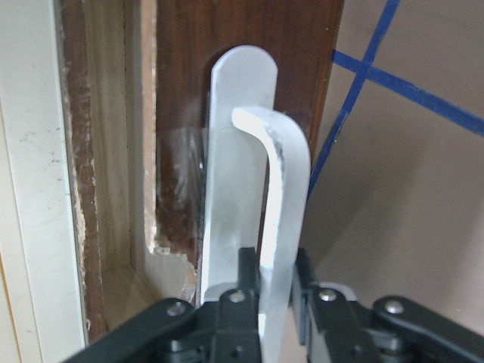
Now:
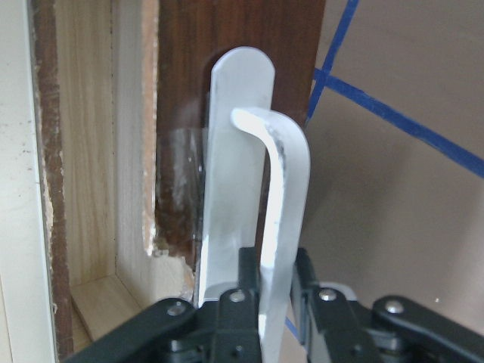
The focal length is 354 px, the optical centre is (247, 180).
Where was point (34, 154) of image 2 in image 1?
[64, 164]
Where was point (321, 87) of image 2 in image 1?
[361, 80]
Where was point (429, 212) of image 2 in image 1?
out of view
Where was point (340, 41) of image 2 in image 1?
[384, 29]
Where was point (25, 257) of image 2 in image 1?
[56, 273]
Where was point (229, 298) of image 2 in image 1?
on the gripper
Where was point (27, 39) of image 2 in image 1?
[54, 38]
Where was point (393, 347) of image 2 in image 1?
on the gripper
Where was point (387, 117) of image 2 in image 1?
[440, 111]
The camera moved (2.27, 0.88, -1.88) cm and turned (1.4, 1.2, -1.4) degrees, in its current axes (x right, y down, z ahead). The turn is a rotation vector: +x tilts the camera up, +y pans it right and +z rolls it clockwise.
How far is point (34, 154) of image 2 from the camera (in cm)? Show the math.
In image 1: (64, 164)
Lens distortion: small
Without the rotation = (64, 164) rotated by (-1.4, -1.2, 1.4) degrees = (55, 168)
Parallax in x = 55 - 34 = 21 px
Pixels from centre = 55 - 247 = -192 px
Depth = (focal length × move right - pixels from centre × move ahead) / parallax = (354 × 2.27 - (-192) × (-1.88)) / 21 = (803.58 - 360.96) / 21 = 442.62 / 21 = 21.1 cm
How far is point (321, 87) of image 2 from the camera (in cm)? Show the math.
In image 1: (361, 80)
Lens distortion: small
Without the rotation = (361, 80) rotated by (-1.4, -1.2, 1.4) degrees = (354, 93)
Parallax in x = 354 - 321 = 33 px
Pixels from centre = 354 - 247 = 107 px
Depth = (focal length × move right - pixels from centre × move ahead) / parallax = (354 × 2.27 - 107 × (-1.88)) / 33 = (803.58 - (-201.16)) / 33 = 1004.74 / 33 = 30.4 cm
